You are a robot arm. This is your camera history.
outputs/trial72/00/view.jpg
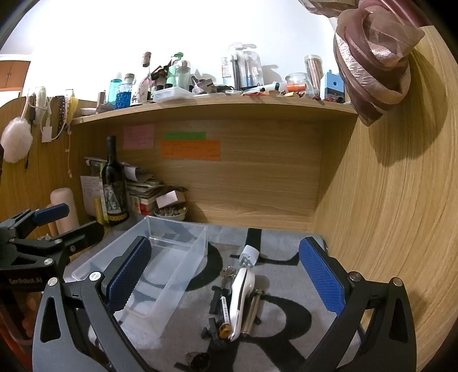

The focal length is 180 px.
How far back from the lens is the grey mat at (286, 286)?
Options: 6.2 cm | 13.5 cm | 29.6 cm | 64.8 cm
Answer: 29.6 cm
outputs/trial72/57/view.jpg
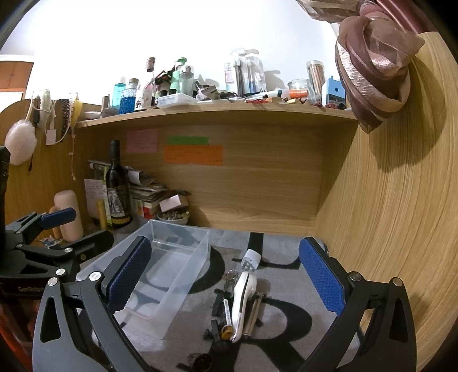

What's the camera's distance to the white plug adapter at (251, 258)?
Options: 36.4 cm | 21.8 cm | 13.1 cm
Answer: 36.4 cm
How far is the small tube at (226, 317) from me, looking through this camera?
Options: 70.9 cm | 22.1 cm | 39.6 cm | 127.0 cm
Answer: 22.1 cm
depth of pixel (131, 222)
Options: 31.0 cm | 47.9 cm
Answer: 47.9 cm
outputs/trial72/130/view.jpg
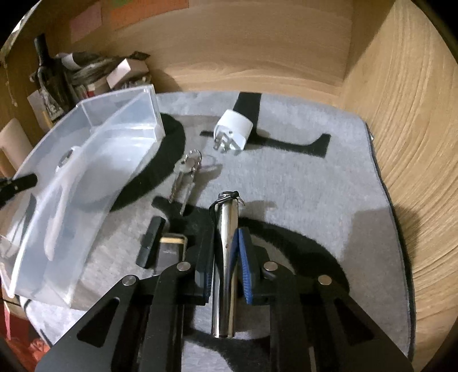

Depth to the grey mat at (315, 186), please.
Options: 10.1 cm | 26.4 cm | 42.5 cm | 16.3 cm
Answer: 16.3 cm
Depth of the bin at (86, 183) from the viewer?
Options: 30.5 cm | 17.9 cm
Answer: 17.9 cm
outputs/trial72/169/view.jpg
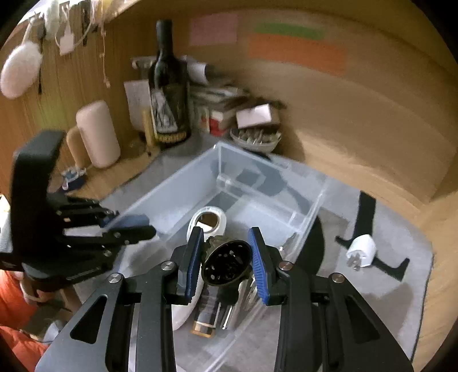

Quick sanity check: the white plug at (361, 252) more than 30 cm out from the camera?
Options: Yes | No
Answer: No
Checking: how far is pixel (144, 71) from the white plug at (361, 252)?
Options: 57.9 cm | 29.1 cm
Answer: 57.9 cm
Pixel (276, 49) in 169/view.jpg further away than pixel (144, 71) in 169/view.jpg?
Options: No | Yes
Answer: No
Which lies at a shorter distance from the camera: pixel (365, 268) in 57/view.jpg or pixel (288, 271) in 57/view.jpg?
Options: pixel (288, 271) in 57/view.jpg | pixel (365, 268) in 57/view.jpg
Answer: pixel (365, 268) in 57/view.jpg
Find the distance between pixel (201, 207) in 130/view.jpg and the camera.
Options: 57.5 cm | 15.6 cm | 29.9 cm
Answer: 15.6 cm
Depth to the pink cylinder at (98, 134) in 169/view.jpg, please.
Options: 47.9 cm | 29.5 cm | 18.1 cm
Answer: 29.5 cm
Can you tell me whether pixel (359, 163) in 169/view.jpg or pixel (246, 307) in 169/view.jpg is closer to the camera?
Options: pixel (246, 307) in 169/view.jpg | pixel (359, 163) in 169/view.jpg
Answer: pixel (246, 307) in 169/view.jpg
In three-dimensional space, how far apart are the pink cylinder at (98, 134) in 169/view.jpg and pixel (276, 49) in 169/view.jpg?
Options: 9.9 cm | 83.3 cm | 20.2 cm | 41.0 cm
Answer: 41.0 cm
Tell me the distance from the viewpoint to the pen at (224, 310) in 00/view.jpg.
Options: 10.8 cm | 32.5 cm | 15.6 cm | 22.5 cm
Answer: 22.5 cm
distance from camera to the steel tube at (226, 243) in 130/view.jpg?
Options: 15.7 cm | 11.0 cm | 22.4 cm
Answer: 11.0 cm
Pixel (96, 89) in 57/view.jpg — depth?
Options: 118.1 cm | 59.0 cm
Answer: 59.0 cm
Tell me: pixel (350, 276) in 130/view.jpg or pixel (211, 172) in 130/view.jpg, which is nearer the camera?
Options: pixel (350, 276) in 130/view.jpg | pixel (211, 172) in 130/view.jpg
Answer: pixel (350, 276) in 130/view.jpg
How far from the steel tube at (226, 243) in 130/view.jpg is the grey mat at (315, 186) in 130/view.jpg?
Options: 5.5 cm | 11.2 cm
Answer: 11.2 cm
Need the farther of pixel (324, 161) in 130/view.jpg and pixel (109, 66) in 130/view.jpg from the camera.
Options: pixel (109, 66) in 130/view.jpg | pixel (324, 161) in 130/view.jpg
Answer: pixel (109, 66) in 130/view.jpg
